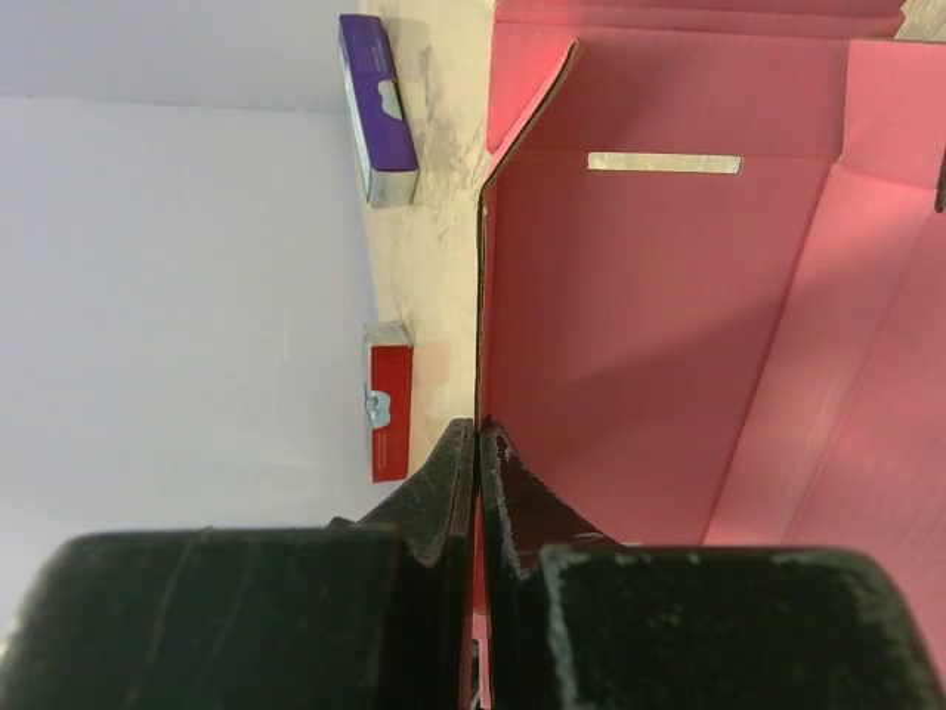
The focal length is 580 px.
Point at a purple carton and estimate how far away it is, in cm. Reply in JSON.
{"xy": [389, 169], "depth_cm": 47.8}
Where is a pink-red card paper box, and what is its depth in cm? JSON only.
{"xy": [389, 348], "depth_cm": 57.0}
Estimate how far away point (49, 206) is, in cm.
69.4
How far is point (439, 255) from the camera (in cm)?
45.7
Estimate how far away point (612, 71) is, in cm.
11.4
